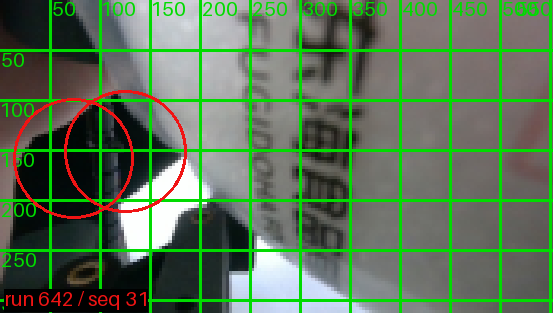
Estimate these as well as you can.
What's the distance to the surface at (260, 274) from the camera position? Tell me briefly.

22.6 centimetres or so.

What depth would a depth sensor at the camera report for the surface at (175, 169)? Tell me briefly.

37.6 centimetres from the camera.

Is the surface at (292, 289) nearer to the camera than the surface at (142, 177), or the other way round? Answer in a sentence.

The surface at (292, 289) is nearer.

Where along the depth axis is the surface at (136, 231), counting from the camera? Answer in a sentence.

Its depth is about 32.2 centimetres.

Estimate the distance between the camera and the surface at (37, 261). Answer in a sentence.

That's 20.7 centimetres.

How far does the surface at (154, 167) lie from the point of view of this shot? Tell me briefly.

Close to 38.2 centimetres.

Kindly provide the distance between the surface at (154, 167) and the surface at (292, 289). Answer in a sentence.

I get 26.1 centimetres.

